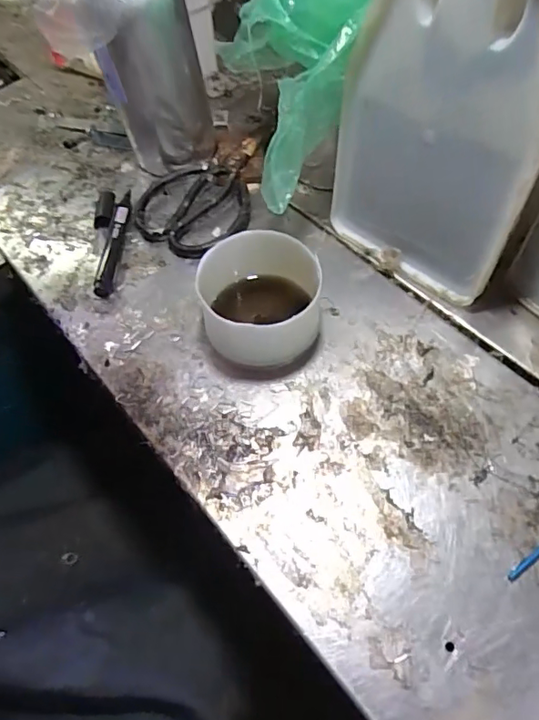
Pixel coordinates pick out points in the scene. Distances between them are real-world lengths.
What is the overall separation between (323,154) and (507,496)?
348mm

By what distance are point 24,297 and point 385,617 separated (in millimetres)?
461

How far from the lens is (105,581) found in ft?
1.702

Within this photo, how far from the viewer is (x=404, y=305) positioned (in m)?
0.438

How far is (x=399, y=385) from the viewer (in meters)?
0.397

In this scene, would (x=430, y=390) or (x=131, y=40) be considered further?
(x=131, y=40)

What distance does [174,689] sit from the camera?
0.438 meters

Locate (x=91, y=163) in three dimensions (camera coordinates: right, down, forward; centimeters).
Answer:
(-19.2, -21.2, 55.8)

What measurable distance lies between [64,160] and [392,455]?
0.459 meters

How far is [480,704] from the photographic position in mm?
297

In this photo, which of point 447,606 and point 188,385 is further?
point 188,385

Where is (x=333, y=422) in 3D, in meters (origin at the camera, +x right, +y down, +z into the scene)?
(0.046, 0.044, 0.384)

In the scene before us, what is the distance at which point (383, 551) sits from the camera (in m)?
0.338

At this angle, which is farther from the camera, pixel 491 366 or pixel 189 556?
pixel 189 556

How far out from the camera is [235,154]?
1.708 ft

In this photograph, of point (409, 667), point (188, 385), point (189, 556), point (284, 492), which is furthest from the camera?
point (189, 556)

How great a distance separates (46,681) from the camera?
41.4cm

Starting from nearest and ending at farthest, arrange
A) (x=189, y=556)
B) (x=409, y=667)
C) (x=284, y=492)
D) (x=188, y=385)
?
(x=409, y=667) < (x=284, y=492) < (x=188, y=385) < (x=189, y=556)

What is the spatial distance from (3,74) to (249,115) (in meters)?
0.468

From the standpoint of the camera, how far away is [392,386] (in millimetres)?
396

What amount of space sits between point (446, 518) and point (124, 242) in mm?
353

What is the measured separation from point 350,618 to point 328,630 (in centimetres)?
1.5

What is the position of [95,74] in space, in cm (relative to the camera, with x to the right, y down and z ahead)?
(-21.8, -35.7, 64.2)
